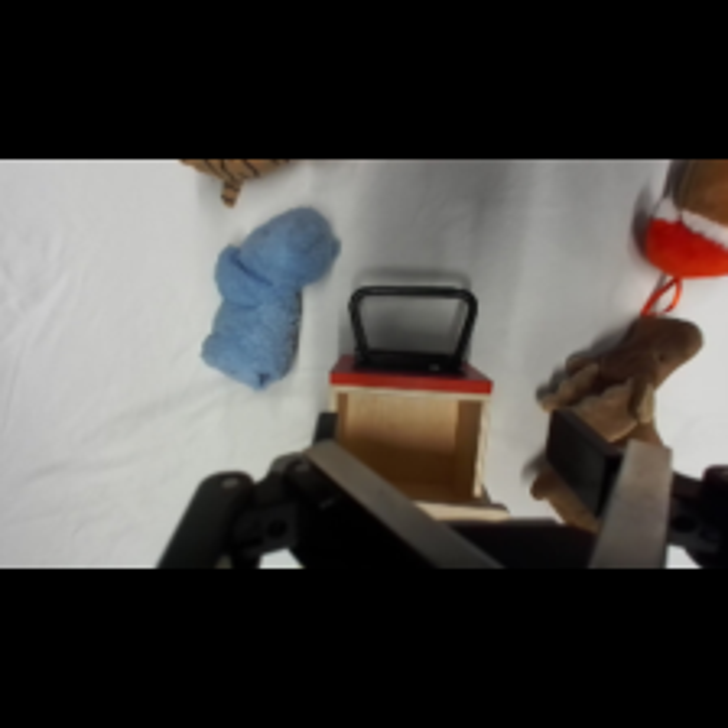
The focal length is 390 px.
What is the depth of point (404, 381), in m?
0.288
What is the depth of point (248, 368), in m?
0.306
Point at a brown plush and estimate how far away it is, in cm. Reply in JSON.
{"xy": [612, 391], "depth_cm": 31.7}
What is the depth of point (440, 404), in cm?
36.1
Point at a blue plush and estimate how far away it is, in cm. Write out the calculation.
Location: (255, 339)
Edge pixels: (229, 374), (298, 209)
Span in the image = sqrt((298 - 229)^2 + (374 - 209)^2) = 179 px
Actual span: about 13.5 cm
Distance from the camera = focal length * actual span / span in the image = 390 * 13.5 / 179 = 29.4 cm
